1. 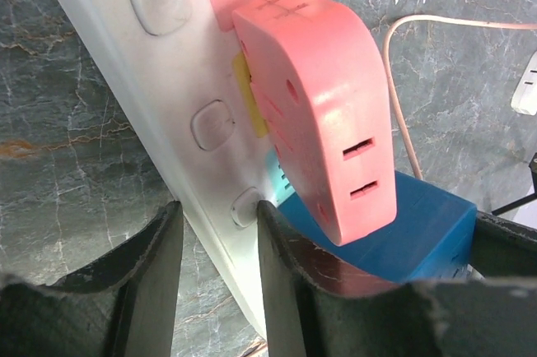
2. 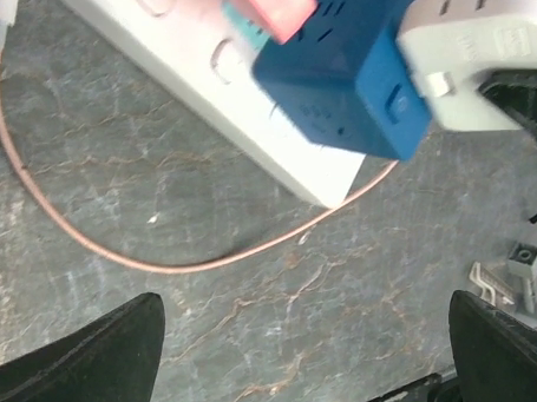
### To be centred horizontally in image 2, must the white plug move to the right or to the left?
Left

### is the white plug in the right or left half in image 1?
Right

